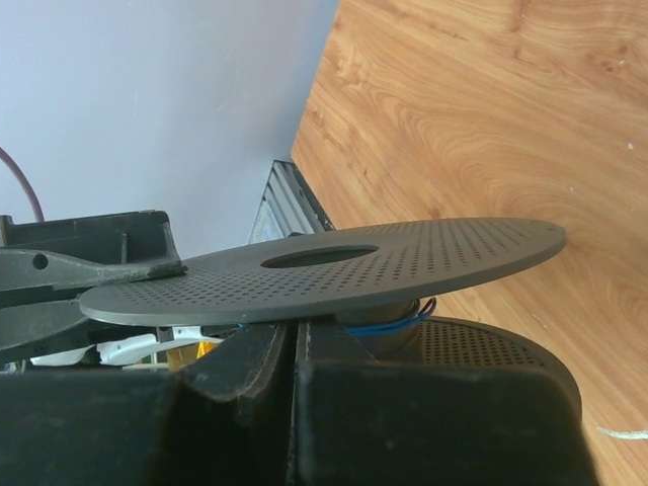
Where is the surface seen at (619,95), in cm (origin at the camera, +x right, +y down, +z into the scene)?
(17.3, -8.6, 25.7)

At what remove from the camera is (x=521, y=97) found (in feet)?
1.039

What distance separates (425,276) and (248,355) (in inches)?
1.97

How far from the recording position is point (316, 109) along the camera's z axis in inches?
24.40

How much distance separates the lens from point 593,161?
26.8 cm

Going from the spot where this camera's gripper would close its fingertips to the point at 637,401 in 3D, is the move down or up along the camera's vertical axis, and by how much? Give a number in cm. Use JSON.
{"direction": "down", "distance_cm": 6.9}

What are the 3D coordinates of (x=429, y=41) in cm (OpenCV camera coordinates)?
(10.0, -19.1, 41.0)

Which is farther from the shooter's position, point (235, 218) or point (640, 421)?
point (235, 218)

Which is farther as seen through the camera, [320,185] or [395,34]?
[320,185]

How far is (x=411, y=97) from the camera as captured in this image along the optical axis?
0.430 metres

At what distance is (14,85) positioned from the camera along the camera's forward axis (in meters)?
0.548

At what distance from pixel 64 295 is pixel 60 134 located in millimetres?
502

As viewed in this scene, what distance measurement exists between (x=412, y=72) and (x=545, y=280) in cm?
24.5

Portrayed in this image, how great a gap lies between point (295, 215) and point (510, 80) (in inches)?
15.41

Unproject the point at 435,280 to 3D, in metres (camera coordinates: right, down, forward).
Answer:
(0.027, 0.009, 0.106)

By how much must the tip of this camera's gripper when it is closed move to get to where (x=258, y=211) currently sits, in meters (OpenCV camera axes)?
(-0.111, -0.076, 0.650)

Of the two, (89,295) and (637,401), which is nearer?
(89,295)

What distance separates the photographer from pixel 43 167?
621mm

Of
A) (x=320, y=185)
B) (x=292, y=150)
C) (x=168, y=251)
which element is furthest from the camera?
(x=292, y=150)

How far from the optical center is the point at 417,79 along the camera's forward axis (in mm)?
423

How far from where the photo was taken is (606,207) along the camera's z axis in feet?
0.850

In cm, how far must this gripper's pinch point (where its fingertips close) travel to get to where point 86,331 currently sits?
14.2

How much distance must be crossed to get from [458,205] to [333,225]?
215 mm

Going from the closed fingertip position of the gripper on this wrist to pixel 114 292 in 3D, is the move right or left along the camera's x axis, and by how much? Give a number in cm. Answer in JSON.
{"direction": "left", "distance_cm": 6.9}

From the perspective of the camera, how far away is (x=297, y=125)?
2.347 feet

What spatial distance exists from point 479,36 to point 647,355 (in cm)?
26.3

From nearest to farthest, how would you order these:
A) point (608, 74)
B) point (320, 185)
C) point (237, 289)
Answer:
point (237, 289), point (608, 74), point (320, 185)
